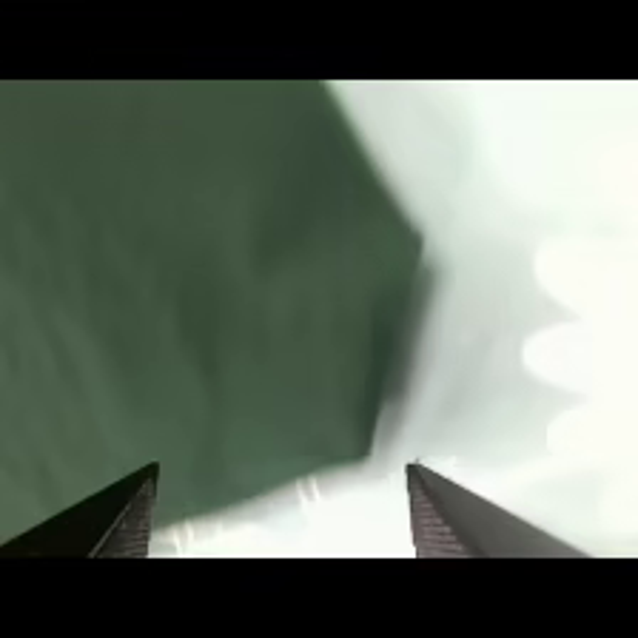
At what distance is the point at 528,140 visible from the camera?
138 mm

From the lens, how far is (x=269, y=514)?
0.770 feet

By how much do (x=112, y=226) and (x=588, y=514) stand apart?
0.16 metres

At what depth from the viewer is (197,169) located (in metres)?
0.18

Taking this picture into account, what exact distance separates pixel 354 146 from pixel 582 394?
8.1 cm

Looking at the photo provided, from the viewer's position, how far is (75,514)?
0.502ft

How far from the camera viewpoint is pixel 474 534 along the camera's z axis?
0.15 m

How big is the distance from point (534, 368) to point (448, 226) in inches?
1.64

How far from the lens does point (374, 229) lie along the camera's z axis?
0.16 meters

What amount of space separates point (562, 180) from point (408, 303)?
4.6 cm

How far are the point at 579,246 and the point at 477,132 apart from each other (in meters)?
0.03

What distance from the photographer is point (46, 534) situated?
0.462 ft

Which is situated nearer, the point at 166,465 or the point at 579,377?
the point at 579,377

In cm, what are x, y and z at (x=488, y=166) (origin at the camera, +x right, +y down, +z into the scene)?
(4.7, -4.2, 14.5)

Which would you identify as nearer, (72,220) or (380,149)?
(380,149)

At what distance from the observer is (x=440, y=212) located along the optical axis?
15.3 centimetres

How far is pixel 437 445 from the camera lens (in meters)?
0.19

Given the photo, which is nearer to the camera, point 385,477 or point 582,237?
point 582,237

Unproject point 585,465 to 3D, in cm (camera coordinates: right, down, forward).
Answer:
(7.9, 2.8, 16.7)

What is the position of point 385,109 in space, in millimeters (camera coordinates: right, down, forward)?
(25, -56, 148)
